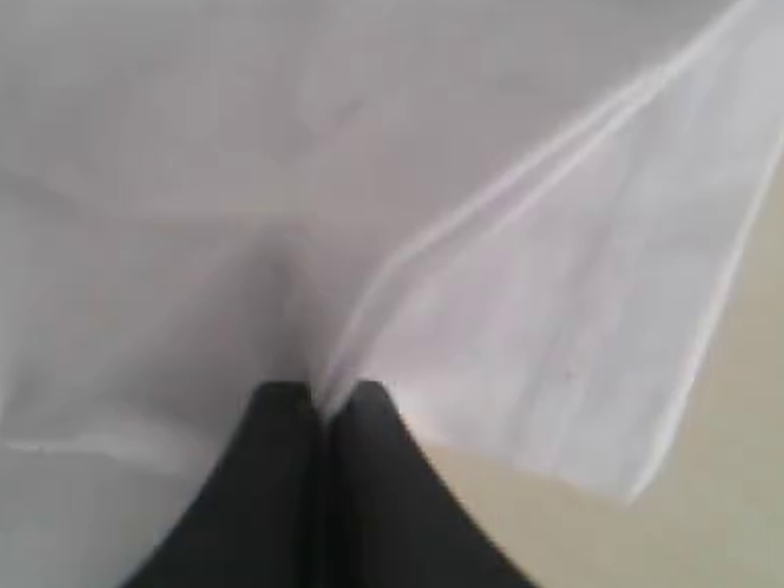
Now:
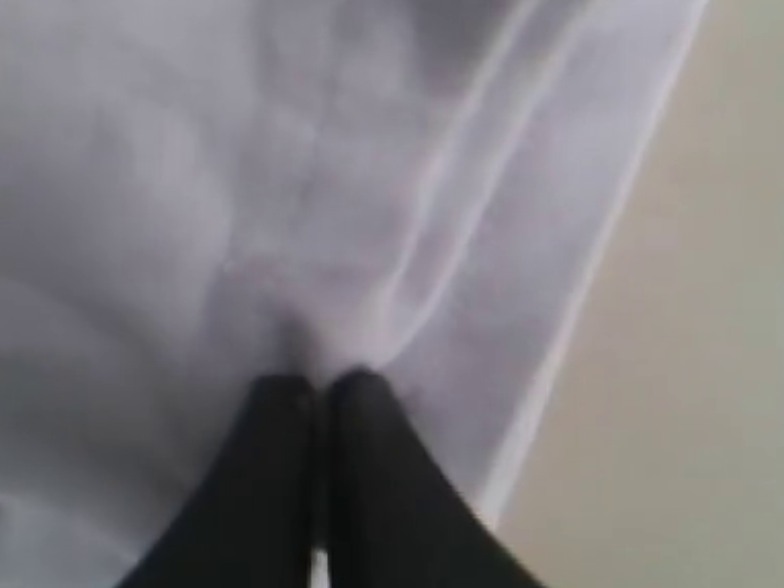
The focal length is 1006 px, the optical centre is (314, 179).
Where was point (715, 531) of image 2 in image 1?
out of view
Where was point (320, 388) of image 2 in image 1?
moved
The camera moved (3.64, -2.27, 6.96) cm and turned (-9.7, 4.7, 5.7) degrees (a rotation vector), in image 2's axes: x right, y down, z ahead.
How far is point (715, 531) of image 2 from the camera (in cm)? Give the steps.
Match in image 1: out of view, so can't triangulate
Depth by eye ≈ 11.0 cm
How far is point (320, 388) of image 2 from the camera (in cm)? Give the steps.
Match in image 1: it moved, so can't triangulate
Depth by eye ≈ 11.4 cm
